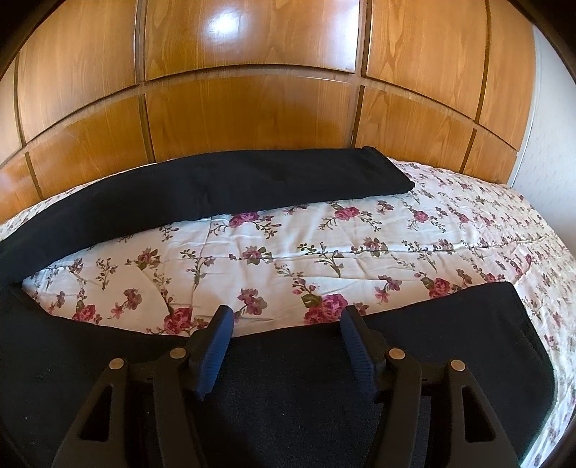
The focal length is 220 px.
Looking through the camera, the wooden panelled wall at <252, 108> is about 30.9cm away.
The estimated depth of point <381, 94> from the camera is 30.9cm.
In this image, the depth of point <161, 241> is roughly 17.6cm.
